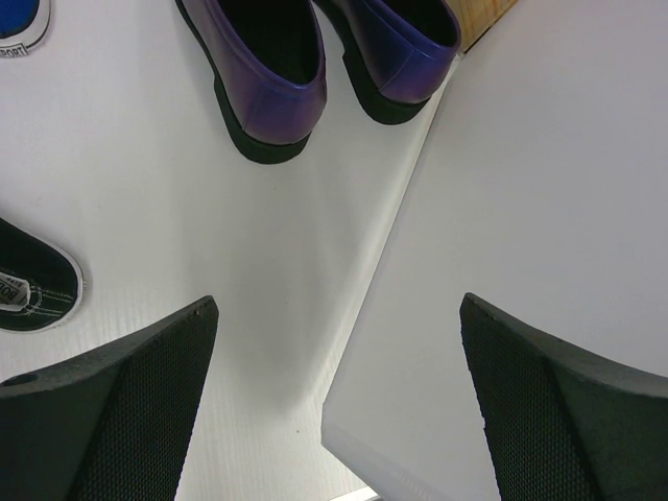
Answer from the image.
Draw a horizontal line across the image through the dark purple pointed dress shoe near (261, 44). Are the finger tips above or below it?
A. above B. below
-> B.
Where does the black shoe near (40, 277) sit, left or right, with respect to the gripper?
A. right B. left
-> B.
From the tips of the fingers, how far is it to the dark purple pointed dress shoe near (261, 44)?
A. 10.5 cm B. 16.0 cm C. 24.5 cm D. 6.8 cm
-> C.
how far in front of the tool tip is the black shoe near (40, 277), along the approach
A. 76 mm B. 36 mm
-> A.
